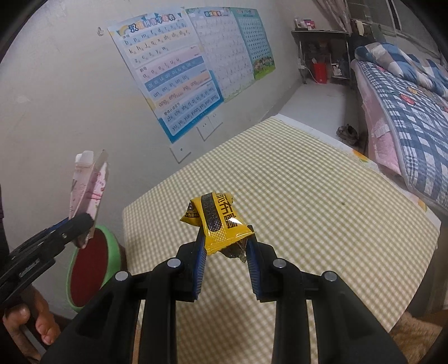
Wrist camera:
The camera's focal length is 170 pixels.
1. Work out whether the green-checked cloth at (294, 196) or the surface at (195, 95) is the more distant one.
The surface at (195, 95) is deeper.
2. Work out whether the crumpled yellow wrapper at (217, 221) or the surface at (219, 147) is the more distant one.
The surface at (219, 147) is deeper.
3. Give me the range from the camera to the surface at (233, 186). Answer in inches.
13.0 inches, roughly.
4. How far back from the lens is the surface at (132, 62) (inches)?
It's about 17.0 inches away.
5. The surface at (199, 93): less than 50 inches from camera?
Yes.
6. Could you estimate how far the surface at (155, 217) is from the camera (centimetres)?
Close to 34.5 centimetres.
